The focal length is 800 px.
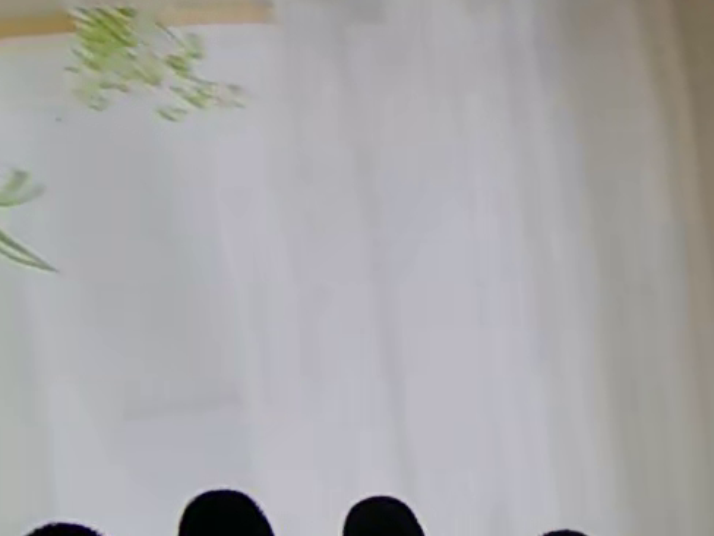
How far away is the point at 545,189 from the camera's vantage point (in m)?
0.421

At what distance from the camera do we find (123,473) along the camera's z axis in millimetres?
379

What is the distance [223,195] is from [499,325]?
15.0 cm

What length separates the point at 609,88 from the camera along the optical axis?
43.4 cm

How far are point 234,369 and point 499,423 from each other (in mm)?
135

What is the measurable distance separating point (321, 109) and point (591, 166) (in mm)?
146

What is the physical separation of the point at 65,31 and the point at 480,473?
0.937ft

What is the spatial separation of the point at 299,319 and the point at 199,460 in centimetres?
8.0

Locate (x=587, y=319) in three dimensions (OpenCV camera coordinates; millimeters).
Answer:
(124, 28, 416)

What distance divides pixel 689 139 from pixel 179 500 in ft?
1.084

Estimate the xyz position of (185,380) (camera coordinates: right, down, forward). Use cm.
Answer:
(-7.8, 5.3, 38.6)

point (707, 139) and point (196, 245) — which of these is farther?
point (707, 139)

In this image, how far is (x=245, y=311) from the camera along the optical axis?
1.284ft

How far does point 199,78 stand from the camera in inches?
15.78

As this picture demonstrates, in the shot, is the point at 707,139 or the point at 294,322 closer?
the point at 294,322

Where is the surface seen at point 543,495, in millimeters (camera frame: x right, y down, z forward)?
(98, 120, 404)

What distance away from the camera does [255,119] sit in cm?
40.2

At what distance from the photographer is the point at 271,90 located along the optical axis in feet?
1.329

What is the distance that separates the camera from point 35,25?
397 millimetres

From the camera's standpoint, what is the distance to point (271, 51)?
40.7 cm
